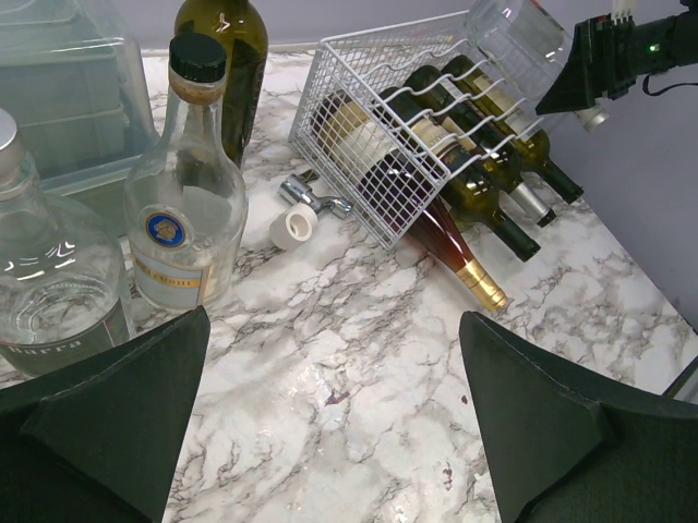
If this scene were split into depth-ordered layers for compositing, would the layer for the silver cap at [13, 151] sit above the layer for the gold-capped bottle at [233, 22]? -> yes
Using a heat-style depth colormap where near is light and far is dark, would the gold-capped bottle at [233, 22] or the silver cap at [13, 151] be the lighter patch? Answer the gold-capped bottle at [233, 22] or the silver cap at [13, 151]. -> the silver cap
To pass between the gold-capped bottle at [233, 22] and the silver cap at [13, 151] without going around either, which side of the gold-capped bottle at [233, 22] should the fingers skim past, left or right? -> left
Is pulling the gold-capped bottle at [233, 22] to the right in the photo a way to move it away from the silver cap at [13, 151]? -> yes
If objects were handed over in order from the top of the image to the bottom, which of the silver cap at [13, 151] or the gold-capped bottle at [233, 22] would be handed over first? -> the gold-capped bottle
